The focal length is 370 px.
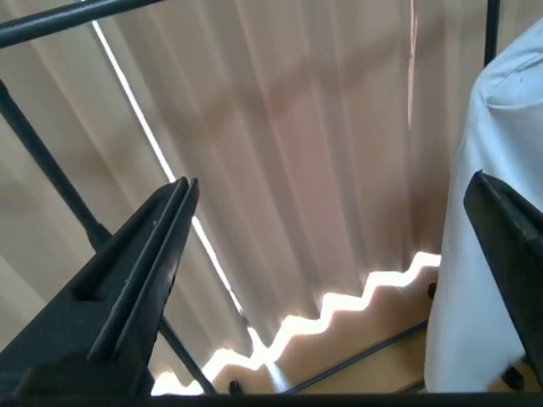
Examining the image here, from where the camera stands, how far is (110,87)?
701 millimetres

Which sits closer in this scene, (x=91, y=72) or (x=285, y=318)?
(x=91, y=72)

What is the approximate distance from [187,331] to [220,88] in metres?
0.711

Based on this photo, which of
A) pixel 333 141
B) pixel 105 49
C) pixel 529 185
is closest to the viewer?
pixel 529 185

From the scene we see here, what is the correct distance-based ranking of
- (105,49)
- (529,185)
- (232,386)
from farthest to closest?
(232,386) → (105,49) → (529,185)

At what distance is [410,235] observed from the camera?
3.750 feet

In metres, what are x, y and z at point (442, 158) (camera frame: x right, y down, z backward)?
(0.493, -0.130, -1.018)

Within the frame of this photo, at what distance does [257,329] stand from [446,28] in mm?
991

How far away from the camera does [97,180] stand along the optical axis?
0.791 metres

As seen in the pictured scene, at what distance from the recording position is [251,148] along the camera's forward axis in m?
0.845

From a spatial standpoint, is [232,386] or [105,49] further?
[232,386]

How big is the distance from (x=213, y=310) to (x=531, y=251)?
1.030 meters

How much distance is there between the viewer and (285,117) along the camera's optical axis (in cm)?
83.1

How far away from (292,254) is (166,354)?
0.486 metres

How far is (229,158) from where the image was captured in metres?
0.848

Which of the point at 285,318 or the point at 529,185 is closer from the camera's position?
the point at 529,185

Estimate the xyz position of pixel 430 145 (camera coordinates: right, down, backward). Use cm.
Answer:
(43.9, -16.2, -98.2)

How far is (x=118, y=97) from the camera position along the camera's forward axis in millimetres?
714

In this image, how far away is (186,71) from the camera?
2.384 feet

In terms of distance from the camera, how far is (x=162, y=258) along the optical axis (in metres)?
0.134

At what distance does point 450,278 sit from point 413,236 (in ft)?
2.203

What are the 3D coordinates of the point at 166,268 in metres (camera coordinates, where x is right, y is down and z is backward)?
(-0.038, 0.024, -0.138)

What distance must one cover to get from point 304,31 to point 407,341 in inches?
35.92
